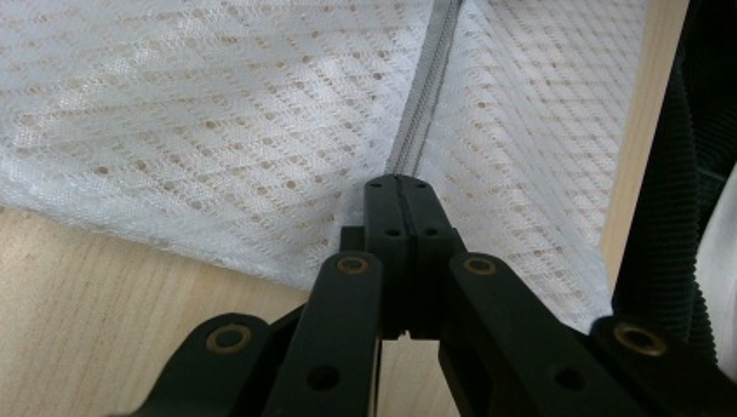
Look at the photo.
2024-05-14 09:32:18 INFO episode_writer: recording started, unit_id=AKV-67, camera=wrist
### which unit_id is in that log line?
The unit_id is AKV-67.

### Between the grey zipper seen at column 421, row 105 and the point at column 79, row 28, how far is it? (in metres)
0.090 metres

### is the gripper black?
Yes, the gripper's fingers and linkages are black.

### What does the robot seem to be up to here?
It seems to be working the zipper on a white mesh item, possibly opening or closing it.

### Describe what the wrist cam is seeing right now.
The black gripper's jaws are together over a white mesh fabric item with a grey zipper, lying on a light wood-look surface. Dark ribbed fabric and something pale show at the right edge.

